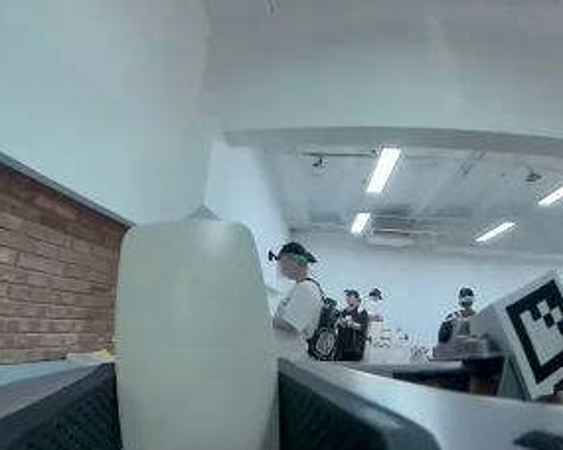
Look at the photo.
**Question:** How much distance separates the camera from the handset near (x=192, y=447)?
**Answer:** Roughly 7.0 centimeters.

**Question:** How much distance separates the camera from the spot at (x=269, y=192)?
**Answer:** Roughly 451.6 centimeters.

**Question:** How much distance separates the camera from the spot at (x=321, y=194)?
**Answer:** Roughly 519.7 centimeters.

